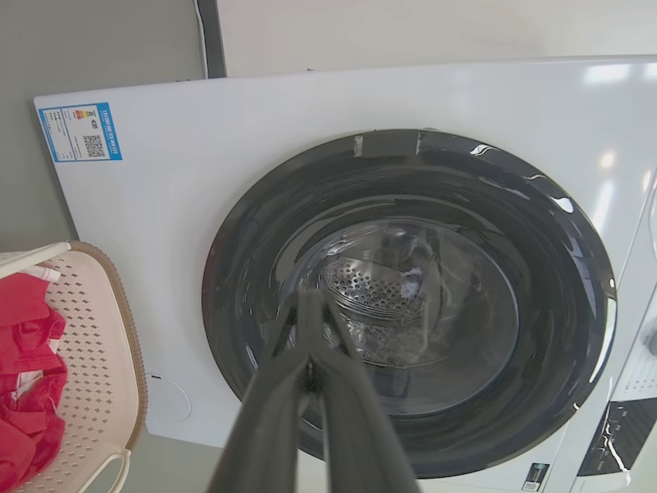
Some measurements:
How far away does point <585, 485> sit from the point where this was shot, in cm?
53.7 centimeters.

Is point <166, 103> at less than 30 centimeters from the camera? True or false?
False.

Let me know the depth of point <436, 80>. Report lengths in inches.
15.1 inches.

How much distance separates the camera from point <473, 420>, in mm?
475 millimeters.

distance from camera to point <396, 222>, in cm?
45.9 centimeters.

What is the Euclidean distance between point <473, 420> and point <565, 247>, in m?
0.246 meters.

